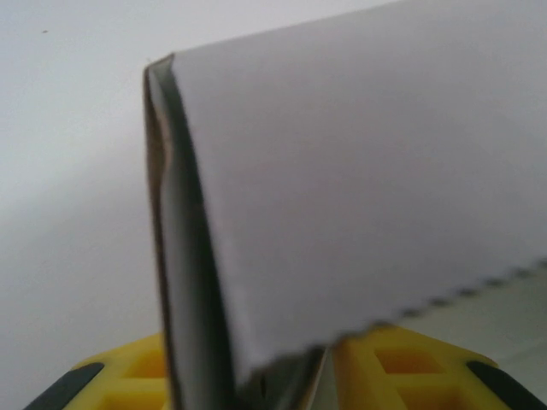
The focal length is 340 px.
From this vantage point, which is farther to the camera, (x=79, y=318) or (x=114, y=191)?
(x=114, y=191)

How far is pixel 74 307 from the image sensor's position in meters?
0.126

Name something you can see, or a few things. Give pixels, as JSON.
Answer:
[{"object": "paper box", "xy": [367, 171]}]

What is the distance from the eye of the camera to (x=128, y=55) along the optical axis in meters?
0.198

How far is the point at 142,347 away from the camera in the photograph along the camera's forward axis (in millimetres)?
71

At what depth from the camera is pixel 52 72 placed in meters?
0.193

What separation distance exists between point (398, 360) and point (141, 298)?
0.095 metres

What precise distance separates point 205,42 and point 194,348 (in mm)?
185

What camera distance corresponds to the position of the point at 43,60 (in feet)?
0.651

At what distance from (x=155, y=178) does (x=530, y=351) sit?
0.161 metres

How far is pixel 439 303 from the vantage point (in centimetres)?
12.2

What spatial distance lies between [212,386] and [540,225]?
0.446 ft

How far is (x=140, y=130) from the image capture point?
169mm

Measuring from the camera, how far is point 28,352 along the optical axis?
11.9 cm

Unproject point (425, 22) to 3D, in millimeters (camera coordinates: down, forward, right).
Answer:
(-108, 196, 91)

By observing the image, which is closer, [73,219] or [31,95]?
[73,219]

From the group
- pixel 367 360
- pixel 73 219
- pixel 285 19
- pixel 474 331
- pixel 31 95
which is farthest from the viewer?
pixel 285 19

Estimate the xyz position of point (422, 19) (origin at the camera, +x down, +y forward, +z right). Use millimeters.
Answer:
(-112, 199, 91)
